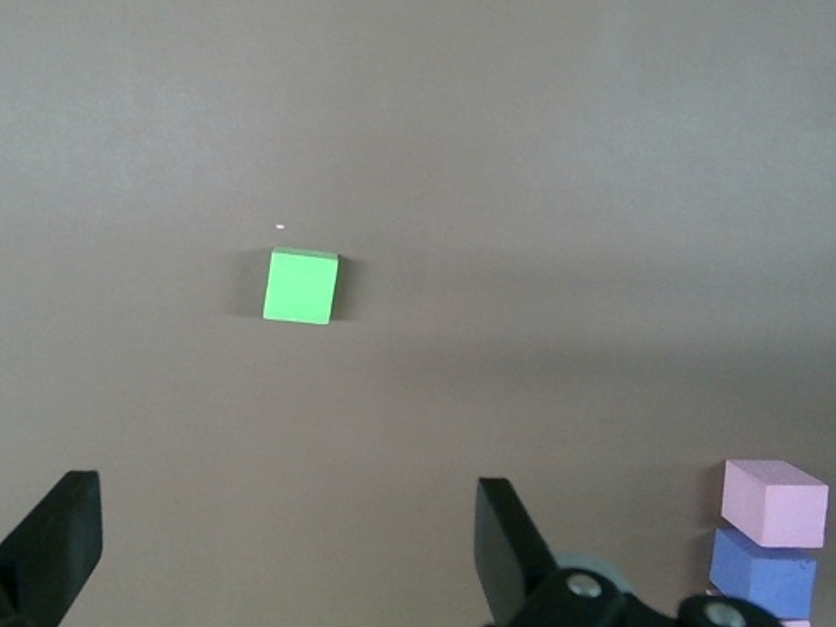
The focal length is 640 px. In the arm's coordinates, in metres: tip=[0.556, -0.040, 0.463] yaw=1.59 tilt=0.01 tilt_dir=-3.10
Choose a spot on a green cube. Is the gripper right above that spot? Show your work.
Green cube: at (300, 290)
Going straight down, the gripper lands at: (318, 300)
Offset right in the image ≈ -0.016 m
Offset up in the image ≈ 0.009 m
Image right, in the arm's axes = (cos(yaw), sin(yaw)) = (cos(1.59), sin(1.59)) = (-0.019, 1.000)
Image up, in the arm's axes = (-sin(yaw), cos(yaw)) = (-1.000, -0.019)
Move = offset right * image right + offset up * image up = -0.016 * (-0.019, 1.000) + 0.009 * (-1.000, -0.019) = (-0.009, -0.016) m
Target = tip + move = (0.556, -0.040) + (-0.009, -0.016) = (0.547, -0.056) m
Distance to move = sqrt((-0.009)^2 + (-0.016)^2) = 0.018 m
Lined up (within 0.02 m)? 0.018 < 0.02, so yes
